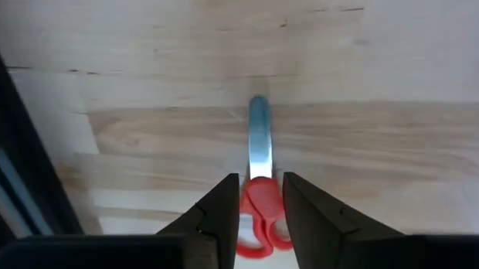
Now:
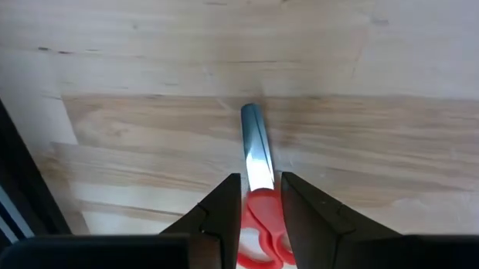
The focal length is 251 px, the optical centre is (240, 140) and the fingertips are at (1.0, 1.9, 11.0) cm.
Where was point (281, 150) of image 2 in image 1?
[283, 151]
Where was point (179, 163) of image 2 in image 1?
[189, 166]
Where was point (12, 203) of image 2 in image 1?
[40, 212]
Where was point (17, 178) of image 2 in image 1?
[42, 187]
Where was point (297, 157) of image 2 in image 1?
[297, 156]
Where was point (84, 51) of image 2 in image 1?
[109, 71]
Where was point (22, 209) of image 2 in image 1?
[47, 217]
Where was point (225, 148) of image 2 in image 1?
[232, 151]
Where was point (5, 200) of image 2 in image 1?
[34, 209]
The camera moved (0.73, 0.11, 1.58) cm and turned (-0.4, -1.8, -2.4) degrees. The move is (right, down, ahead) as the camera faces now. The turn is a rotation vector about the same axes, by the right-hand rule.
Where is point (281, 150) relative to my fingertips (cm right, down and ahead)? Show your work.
In image 1: (283, 151)
Lens distortion: small, but the parallax is too slight for a reliable depth
Estimated depth ≈ 11.8 cm
Right of the camera = (x - centre x) · depth / focal length = (281 - 240) · 11.8 / 251 = 1.9 cm
Down from the camera = (y - centre y) · depth / focal length = (150 - 140) · 11.8 / 251 = 0.5 cm
Offset = (right, down, depth) - fingertips = (1.9, 0.5, 11.8) - (1.0, 1.9, 11.0) = (0.9, -1.4, 0.8) cm
Between the fingers? maybe
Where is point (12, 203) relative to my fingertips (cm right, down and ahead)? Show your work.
In image 1: (40, 212)
Lens distortion: small
Without the rotation = (40, 212) rotated by (0.4, 1.8, 2.4) degrees = (50, 200)
Disparity in x = 50 - 12 = 38 px
Pixels from centre = 50 - 240 = -190 px
Depth = (focal length · move right - pixels from centre · move ahead) / disparity = (251 · 0.73 - (-190) · 1.58) / 38 = (183.23 - (-300.2)) / 38 = 483.43 / 38 = 12.7 cm
Right of the camera ≈ -11.7 cm
Down from the camera ≈ 3.2 cm
Offset = (right, down, depth) - fingertips = (-11.7, 3.2, 12.7) - (1.0, 1.9, 11.0) = (-12.7, 1.3, 1.7) cm
Between the fingers? no
